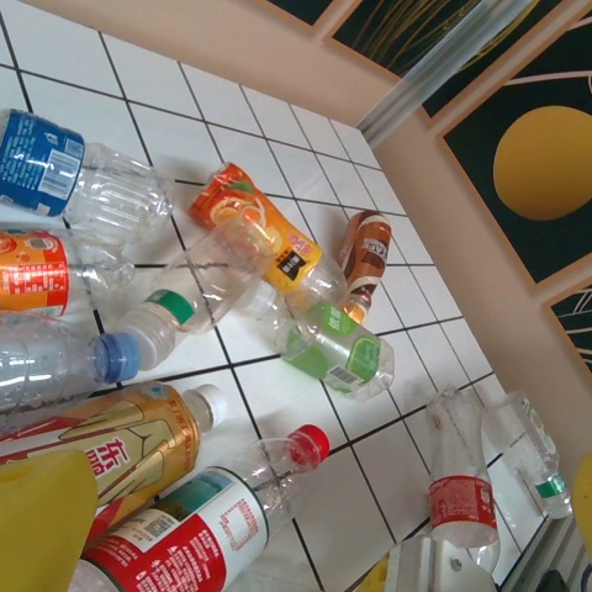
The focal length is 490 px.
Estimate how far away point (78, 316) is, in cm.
34.2
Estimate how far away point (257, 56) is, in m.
0.664
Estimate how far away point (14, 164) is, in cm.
31.2
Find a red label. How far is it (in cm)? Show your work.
Pixel: (461, 498)
Endpoints: (429, 502), (492, 502)
Size in pixels = 492 - 429 = 63 px
Physical size ≈ 5.9 cm
Distance from the camera = focal length × physical size / size in pixels = 490 × 5.9 / 63 = 45.9 cm
